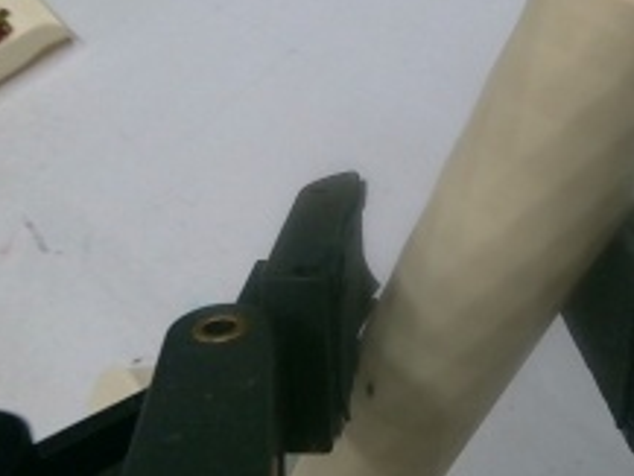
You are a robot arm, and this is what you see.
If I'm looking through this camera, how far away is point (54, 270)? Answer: about 266 mm
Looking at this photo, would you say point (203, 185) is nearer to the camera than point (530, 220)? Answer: no
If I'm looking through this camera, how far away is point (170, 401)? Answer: about 64 mm
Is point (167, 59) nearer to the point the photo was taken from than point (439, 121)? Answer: no
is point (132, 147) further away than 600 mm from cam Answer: no
